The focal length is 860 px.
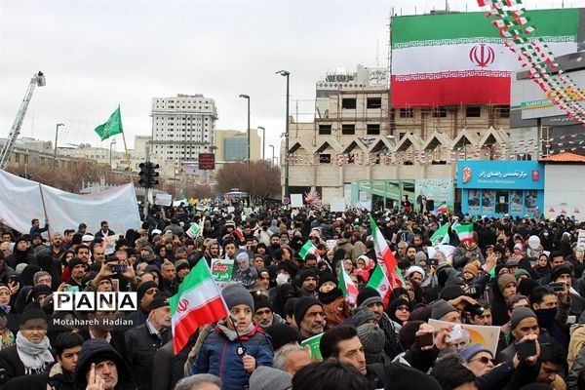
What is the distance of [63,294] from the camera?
5.80 meters

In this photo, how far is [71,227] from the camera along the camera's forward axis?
1961 centimetres

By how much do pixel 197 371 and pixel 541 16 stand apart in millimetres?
75782

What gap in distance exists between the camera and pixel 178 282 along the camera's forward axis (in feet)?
35.8

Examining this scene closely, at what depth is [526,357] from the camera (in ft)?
16.1

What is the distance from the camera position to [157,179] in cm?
2492

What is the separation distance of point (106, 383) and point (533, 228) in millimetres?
19701

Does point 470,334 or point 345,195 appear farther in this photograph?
point 345,195

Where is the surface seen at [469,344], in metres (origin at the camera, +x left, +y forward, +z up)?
(-1.17, 5.69, -0.99)

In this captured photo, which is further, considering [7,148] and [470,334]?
[7,148]

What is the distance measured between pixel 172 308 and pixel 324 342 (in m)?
1.72

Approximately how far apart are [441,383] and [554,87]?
2622cm

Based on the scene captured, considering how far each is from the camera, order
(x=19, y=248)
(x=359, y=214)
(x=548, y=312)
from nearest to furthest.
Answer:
(x=548, y=312) < (x=19, y=248) < (x=359, y=214)

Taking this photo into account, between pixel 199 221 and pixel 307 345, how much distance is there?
17.1m

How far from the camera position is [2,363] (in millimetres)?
6148

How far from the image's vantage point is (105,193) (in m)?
20.7

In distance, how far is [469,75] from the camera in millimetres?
76000

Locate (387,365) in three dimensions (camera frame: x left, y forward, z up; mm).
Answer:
(-600, 5434, -1073)

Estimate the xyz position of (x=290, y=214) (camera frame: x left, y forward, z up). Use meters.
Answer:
(0.10, 34.41, -0.80)

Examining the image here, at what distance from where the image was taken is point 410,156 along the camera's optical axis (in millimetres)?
68688

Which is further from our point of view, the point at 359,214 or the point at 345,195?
the point at 345,195

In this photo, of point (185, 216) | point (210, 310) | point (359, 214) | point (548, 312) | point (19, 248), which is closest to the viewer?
point (210, 310)

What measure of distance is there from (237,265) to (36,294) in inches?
140
